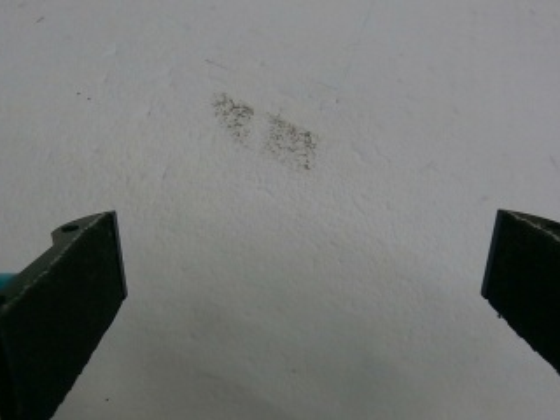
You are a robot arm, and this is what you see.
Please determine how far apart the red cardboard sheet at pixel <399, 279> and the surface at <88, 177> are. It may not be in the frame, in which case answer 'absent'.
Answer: absent
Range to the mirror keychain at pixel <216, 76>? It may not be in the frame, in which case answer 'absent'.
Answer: absent
Where in the image can you see the bare white sheet? It may not be in the frame, in which case answer 'absent'.
Answer: <154, 105>
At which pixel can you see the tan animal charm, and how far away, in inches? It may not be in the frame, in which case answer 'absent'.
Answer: absent
